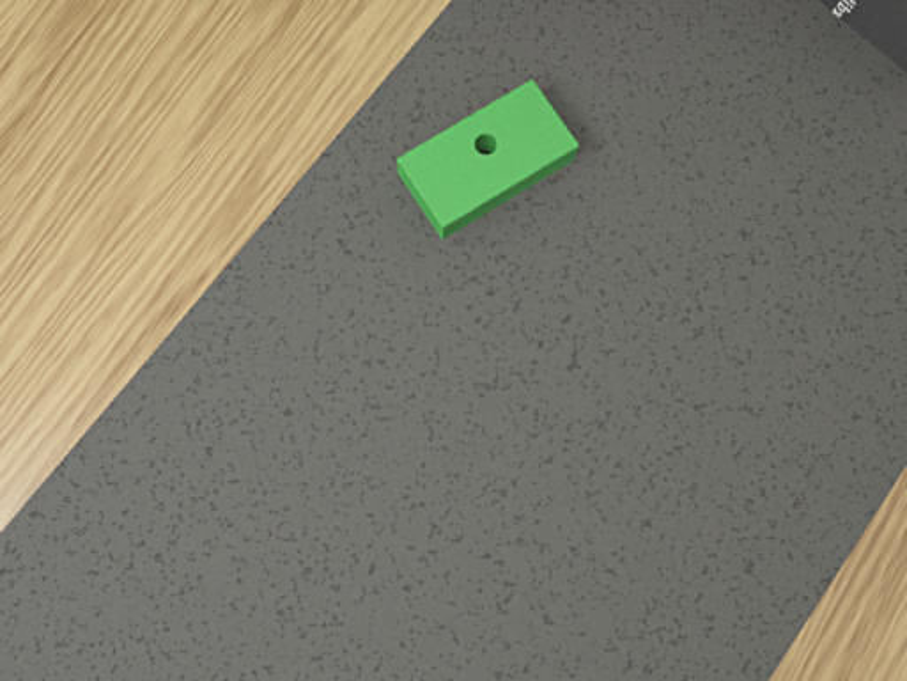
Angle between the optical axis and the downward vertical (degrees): 12°
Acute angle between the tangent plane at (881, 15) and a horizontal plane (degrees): 90°
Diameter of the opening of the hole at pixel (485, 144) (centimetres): 1 centimeter
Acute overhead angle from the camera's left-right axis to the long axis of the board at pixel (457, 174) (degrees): 33°
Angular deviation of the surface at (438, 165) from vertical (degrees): 90°
